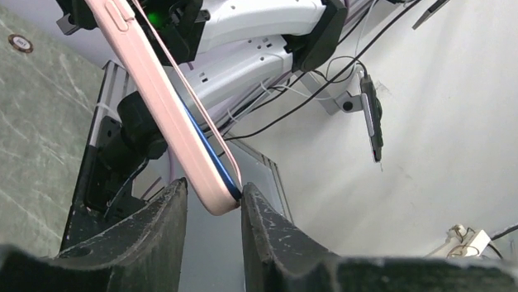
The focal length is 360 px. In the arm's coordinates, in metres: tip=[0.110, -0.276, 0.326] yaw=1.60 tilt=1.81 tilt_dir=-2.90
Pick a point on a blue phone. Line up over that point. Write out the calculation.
Blue phone: at (233, 193)
Going straight down, the gripper lands: below the picture
Error right in the picture ≈ 0.001 m
Error up in the picture ≈ -0.014 m (measured in the arm's xy plane; from this camera angle, the point appears above the landing spot)
Picture right, in the arm's axes = (cos(yaw), sin(yaw)) = (cos(1.60), sin(1.60)) = (-0.029, 1.000)
Picture up, in the arm's axes = (-sin(yaw), cos(yaw)) = (-1.000, -0.029)
Move = error right × picture right + error up × picture up = 0.001 × (-0.029, 1.000) + (-0.014) × (-1.000, -0.029) = (0.014, 0.001) m
Goal = tip + move = (0.110, -0.276) + (0.014, 0.001) = (0.124, -0.275) m
Distance to move = √(0.014² + 0.001²) = 0.014 m
Lined up already (within 0.02 m)? 0.014 < 0.02, so yes
